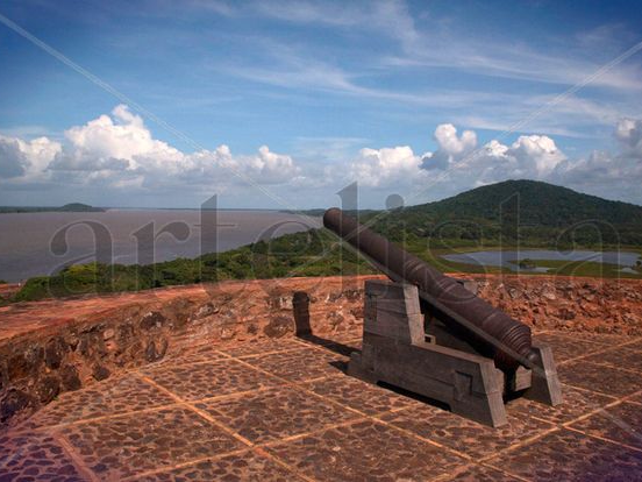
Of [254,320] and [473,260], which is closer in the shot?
[254,320]

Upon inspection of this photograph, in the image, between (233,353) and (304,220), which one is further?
(304,220)

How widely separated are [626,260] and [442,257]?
692cm

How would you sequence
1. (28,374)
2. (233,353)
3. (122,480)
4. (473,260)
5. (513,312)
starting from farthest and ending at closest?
(473,260), (513,312), (233,353), (28,374), (122,480)

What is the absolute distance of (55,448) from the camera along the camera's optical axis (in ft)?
11.9

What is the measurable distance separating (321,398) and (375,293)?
1125 mm

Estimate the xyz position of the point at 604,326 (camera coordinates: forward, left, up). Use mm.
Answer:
(8096, -4281, -1293)

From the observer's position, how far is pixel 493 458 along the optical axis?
370 centimetres

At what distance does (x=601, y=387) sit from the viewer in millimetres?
5427

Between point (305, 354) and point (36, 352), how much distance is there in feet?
9.76

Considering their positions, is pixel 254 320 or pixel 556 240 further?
pixel 556 240

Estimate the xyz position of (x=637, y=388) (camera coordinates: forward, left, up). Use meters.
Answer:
(5.42, -3.21, -1.49)

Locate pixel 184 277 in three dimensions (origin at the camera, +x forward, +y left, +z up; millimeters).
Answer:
(10310, 2559, -689)

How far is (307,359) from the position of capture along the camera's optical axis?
6294 mm

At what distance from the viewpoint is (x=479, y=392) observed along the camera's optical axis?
4.29 metres

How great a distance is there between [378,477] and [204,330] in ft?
12.1

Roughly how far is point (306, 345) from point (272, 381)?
5.54 feet

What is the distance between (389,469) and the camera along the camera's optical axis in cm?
348

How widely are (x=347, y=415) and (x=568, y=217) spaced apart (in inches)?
972

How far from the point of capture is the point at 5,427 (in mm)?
3938

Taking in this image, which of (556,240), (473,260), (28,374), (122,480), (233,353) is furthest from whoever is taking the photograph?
(556,240)

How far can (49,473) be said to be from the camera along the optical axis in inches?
128

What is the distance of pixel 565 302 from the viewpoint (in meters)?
8.41
